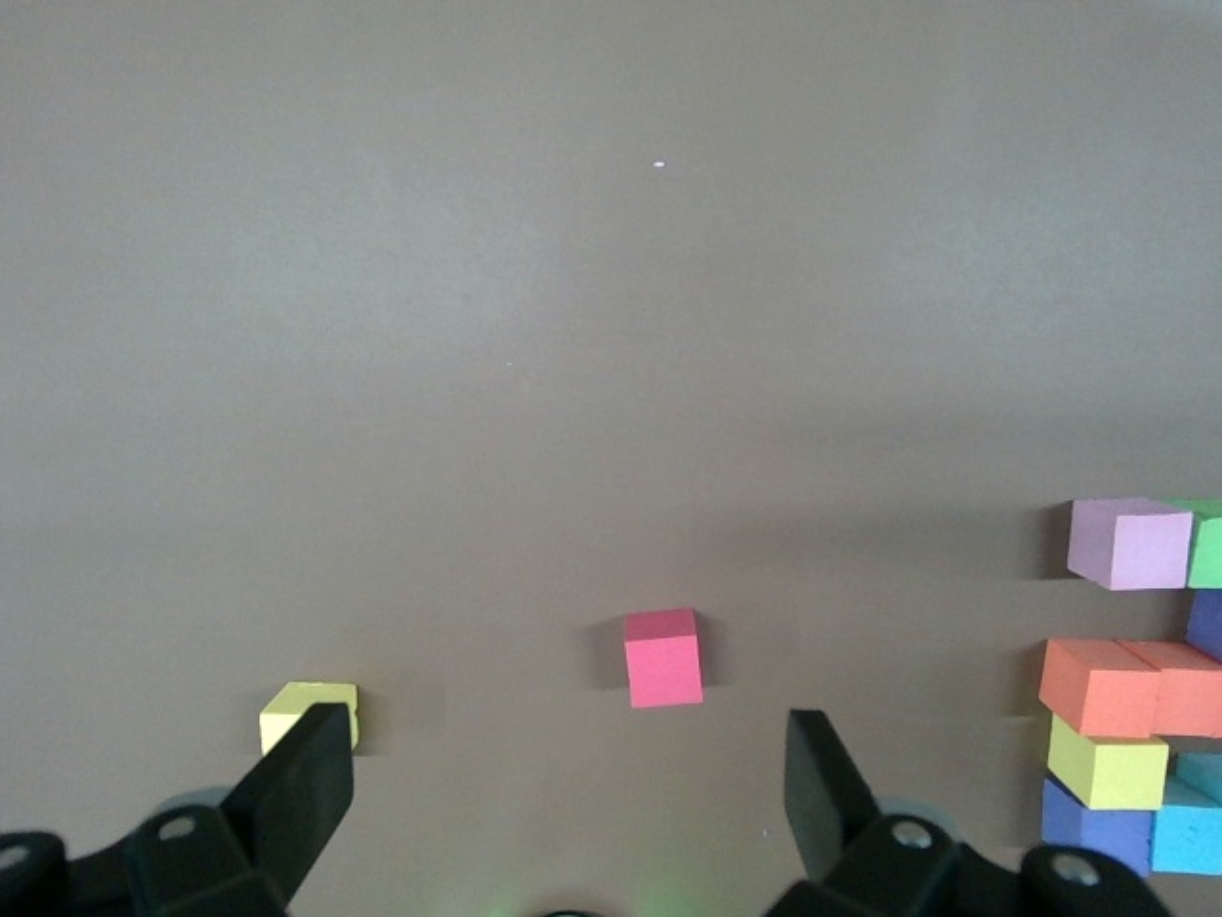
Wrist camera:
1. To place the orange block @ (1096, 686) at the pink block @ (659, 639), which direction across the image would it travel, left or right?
Left.
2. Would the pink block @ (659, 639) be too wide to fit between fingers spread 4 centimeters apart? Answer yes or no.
Yes.
